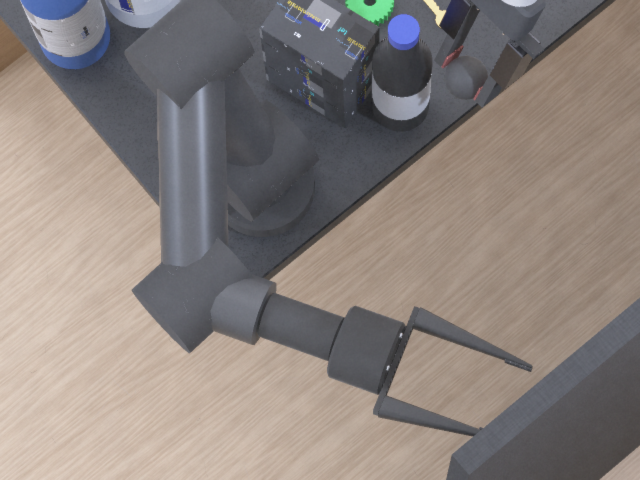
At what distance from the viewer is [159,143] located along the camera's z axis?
2.048 metres

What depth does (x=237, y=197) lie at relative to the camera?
7.025 ft

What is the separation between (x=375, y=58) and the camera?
7.066ft

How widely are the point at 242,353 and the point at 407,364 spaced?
240mm

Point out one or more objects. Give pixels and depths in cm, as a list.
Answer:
- box (320, 55): 214.3 cm
- bottle (401, 76): 213.6 cm

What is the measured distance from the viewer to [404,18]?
2.074 m

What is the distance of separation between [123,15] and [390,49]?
34.2 centimetres

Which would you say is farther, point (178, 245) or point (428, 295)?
point (428, 295)

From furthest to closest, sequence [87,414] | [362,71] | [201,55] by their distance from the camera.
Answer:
[87,414]
[362,71]
[201,55]

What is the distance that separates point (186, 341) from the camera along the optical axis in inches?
80.29

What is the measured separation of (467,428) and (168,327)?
0.970 feet

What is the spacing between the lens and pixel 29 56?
10.798ft

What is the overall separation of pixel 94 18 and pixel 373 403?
107.8 cm

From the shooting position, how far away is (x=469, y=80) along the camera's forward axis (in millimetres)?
2100

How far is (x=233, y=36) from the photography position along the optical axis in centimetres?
201.8

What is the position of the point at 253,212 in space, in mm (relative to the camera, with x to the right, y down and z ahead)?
(-66, -27, 2155)

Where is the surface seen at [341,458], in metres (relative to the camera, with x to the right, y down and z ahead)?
(0.031, 0.314, 3.127)

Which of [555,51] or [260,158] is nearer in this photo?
[260,158]
